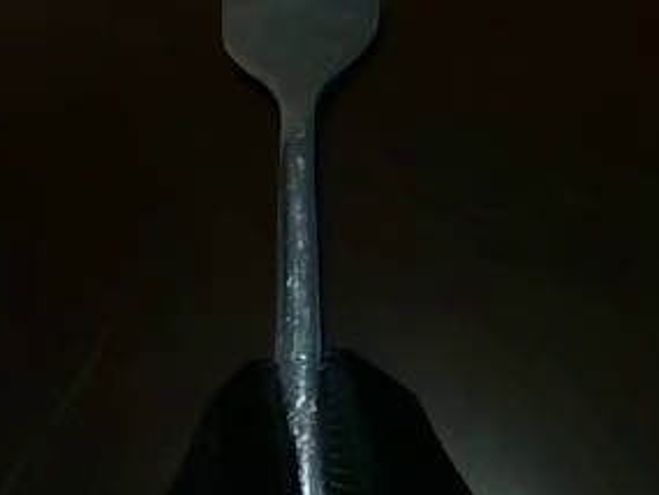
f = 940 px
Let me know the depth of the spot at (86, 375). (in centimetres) approx. 9.6 cm
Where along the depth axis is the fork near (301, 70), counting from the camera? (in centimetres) approx. 11.1 cm
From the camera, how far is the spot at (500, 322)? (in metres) approx. 0.110 m
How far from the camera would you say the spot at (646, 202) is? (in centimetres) approx. 11.4 cm
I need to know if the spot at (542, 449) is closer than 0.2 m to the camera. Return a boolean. true
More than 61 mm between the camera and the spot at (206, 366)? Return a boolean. true
